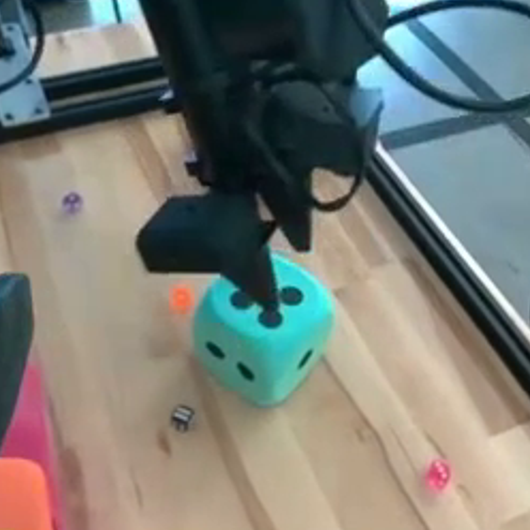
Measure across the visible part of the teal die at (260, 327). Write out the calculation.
Actual size ≈ 10.5 cm
Endpoints: (221, 381), (304, 270)
Size in pixels = √((304 - 221)² + (381 - 270)²) = 139 px
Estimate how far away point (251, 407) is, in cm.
52.7
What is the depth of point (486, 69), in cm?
236.4
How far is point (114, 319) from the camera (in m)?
0.58
